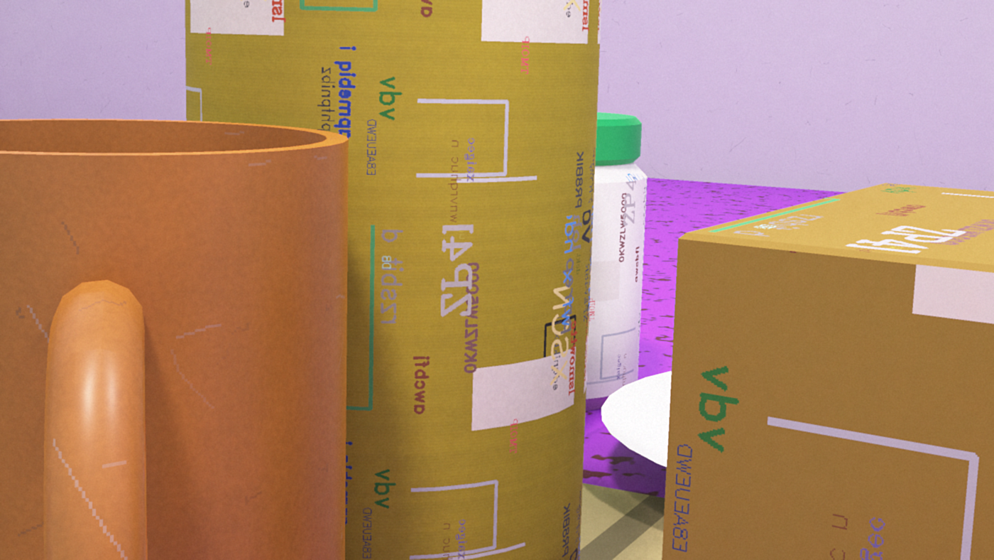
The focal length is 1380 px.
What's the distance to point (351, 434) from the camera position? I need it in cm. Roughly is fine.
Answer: 23
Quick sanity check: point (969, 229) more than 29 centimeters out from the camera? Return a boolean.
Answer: false
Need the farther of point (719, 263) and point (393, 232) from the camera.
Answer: point (393, 232)
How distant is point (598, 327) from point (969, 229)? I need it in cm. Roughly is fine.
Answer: 26
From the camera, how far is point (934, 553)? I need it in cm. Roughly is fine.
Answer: 17
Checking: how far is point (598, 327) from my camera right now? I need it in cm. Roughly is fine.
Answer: 45
